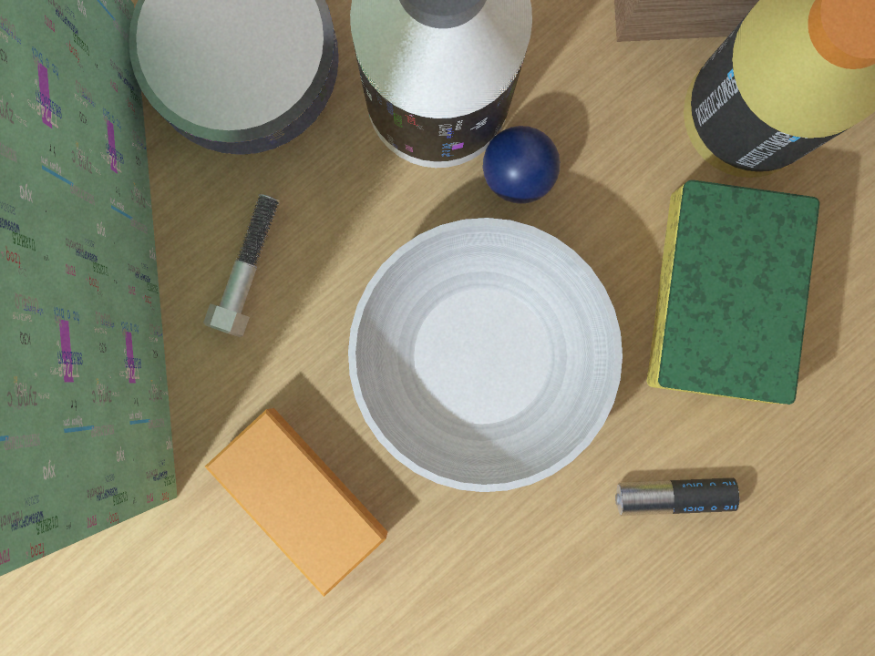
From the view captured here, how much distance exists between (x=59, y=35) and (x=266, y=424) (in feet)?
0.571

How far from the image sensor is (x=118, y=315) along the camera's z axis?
0.449m

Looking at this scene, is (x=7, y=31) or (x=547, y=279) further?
(x=547, y=279)

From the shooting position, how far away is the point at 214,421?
0.521 meters

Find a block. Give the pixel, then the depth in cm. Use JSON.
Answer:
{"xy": [297, 500], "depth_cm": 49.3}

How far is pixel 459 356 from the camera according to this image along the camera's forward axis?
52.0 centimetres

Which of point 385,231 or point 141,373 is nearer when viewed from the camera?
point 141,373

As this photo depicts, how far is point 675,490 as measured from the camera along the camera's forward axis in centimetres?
50.8

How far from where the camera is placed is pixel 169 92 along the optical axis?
0.493 meters

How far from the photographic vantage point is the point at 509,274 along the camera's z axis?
51.6 centimetres

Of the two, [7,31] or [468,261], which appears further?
[468,261]

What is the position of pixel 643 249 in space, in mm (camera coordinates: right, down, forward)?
(91, -35, 527)

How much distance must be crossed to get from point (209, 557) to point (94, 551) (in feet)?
0.162

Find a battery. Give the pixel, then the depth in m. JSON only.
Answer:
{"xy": [677, 497], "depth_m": 0.507}

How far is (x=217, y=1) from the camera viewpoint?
0.495 m

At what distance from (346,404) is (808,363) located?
0.203 meters

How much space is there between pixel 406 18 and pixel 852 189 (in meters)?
0.243

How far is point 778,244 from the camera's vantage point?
495mm

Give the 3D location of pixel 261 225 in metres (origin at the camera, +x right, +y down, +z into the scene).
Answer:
(-0.075, -0.044, 0.514)
